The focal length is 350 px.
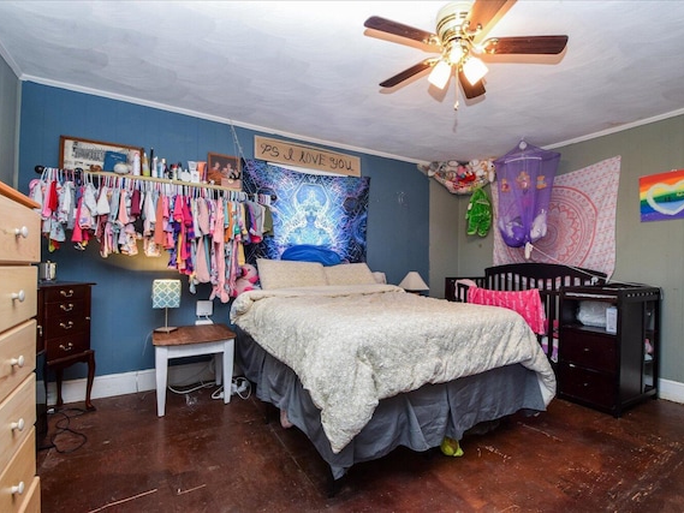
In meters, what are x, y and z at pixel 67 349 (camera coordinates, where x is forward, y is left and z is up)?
(2.30, 1.78, -0.60)

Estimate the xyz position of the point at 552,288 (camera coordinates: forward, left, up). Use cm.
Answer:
(343, -213, -33)

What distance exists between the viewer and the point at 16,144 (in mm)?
2508

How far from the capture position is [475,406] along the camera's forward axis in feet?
6.45

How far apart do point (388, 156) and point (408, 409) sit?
311cm

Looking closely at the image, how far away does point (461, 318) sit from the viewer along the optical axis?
1.89m

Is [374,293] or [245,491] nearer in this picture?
[245,491]

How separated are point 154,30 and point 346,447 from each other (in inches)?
95.6

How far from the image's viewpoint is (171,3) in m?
1.76

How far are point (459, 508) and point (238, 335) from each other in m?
2.14

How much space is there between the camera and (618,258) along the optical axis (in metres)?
3.11

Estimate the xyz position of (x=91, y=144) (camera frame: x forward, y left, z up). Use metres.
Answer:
(2.73, 1.93, 0.86)

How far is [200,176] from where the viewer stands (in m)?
3.01

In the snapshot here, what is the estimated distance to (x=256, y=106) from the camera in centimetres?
291

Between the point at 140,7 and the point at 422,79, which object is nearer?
the point at 140,7

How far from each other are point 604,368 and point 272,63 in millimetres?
3195

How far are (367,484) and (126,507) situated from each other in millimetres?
1077

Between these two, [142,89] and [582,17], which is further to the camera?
[142,89]

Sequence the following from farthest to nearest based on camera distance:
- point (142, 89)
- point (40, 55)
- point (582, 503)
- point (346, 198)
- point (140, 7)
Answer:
point (346, 198)
point (142, 89)
point (40, 55)
point (140, 7)
point (582, 503)

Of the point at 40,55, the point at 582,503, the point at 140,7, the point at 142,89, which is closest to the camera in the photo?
the point at 582,503

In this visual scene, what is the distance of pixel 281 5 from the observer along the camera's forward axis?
5.72 feet

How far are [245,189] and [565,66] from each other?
2.65 meters

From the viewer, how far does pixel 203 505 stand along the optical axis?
1.56 metres
